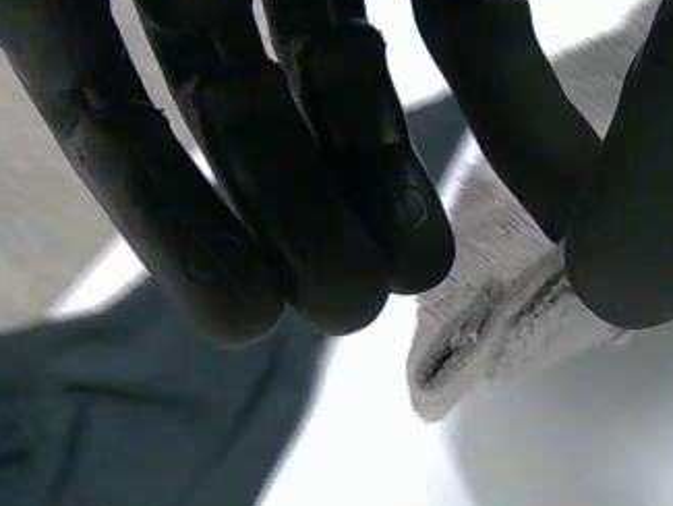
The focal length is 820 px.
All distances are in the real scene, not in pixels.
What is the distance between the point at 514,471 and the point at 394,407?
0.078 meters

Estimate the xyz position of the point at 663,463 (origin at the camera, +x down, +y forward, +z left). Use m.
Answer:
(0.069, 0.252, -0.107)

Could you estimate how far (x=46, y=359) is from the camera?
495mm

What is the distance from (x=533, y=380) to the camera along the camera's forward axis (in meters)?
0.307

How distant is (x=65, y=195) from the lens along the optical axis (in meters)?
0.722

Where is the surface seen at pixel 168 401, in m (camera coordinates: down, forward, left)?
(0.077, 0.423, 0.085)

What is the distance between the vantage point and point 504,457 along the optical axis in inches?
11.65

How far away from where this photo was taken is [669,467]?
0.249 metres

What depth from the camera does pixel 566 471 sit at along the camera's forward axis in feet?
0.899

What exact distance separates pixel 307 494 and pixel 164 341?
0.127 meters

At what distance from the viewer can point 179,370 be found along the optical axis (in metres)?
0.424

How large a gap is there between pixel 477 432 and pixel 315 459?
90mm

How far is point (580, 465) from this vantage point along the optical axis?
10.68 inches

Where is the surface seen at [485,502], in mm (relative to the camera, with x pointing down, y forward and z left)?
(93, 290, -55)

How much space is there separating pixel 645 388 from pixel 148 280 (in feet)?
1.058

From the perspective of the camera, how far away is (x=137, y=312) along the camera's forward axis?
19.12 inches
